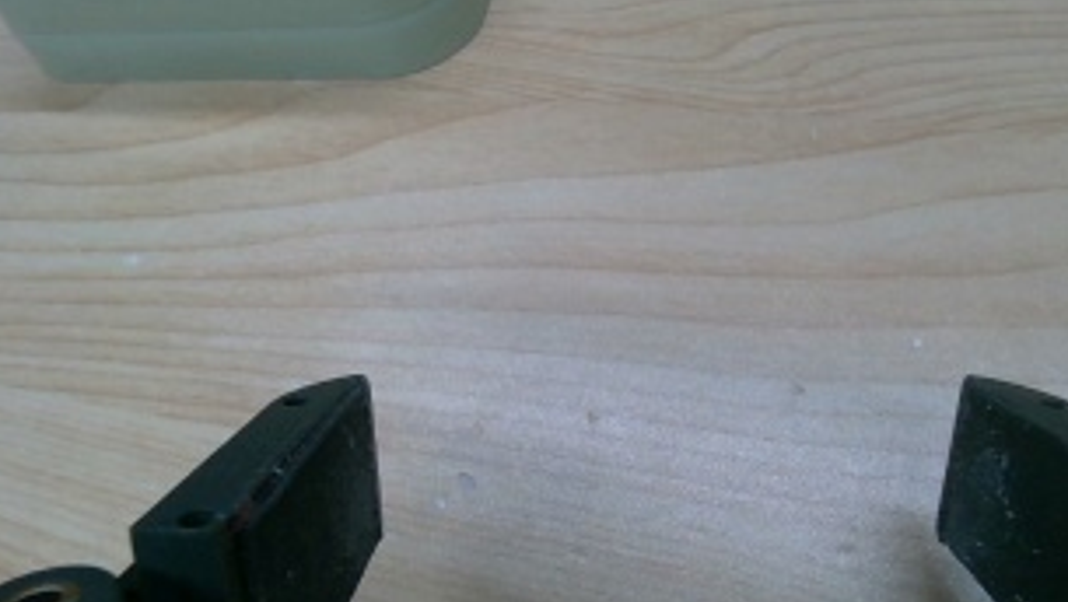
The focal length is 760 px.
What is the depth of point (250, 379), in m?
0.14
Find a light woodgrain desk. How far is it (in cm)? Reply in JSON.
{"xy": [768, 197], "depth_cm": 14.2}
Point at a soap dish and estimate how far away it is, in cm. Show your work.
Pixel: (232, 22)
Edge pixels: (12, 28), (477, 28)
Apparent span = 477 − 12 = 465 px
Real span ≈ 11.2 cm
Depth = focal length × real span / apparent span = 760 × 11.2 / 465 = 18.3 cm
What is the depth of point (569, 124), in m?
0.16
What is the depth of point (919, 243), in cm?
13.3
